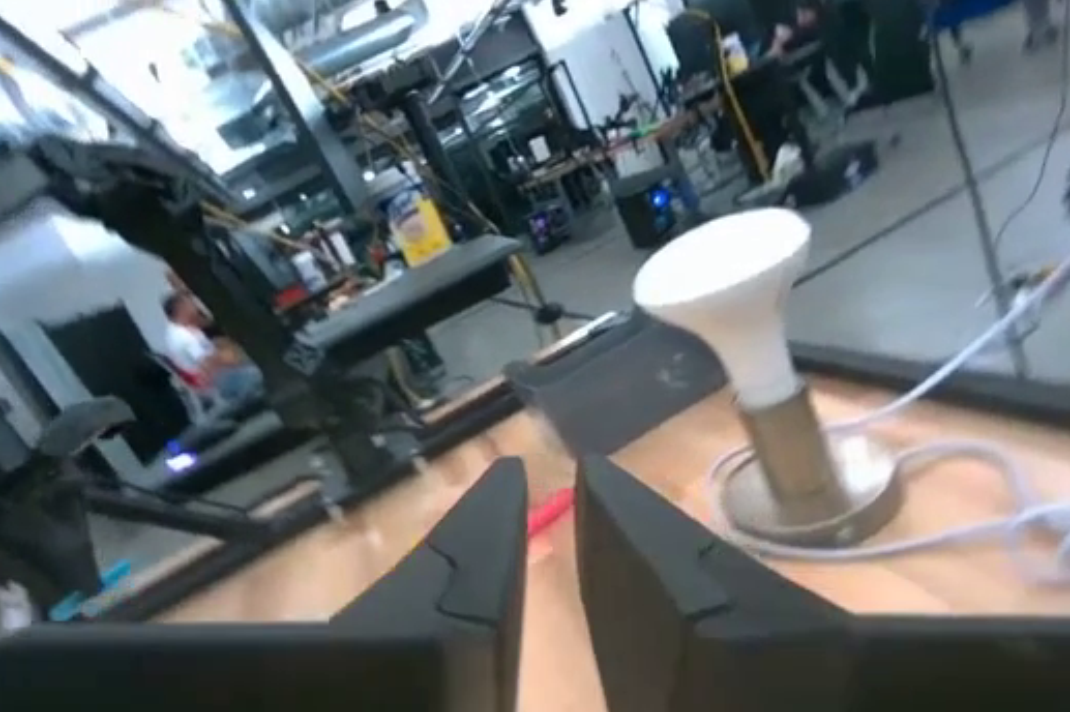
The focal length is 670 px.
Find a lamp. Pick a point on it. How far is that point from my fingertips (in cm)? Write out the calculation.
Where the fingertips would meet: pixel (553, 482), depth ~ 10.9 cm
Lamp: pixel (814, 487), depth ~ 37.6 cm
Ahead = object depth - fingertip depth = 37.6 - 10.9 = 26.7 cm
Right of the fingertips ~ 17.4 cm
Down from the fingertips ~ 4.9 cm
Distance = sqrt(ahead**2 + right**2 + down**2) = sqrt(26.7**2 + 17.4**2 + 4.9**2) = 32.2 cm
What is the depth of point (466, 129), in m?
5.119
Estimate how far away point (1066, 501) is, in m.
0.312
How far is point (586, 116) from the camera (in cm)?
509.3
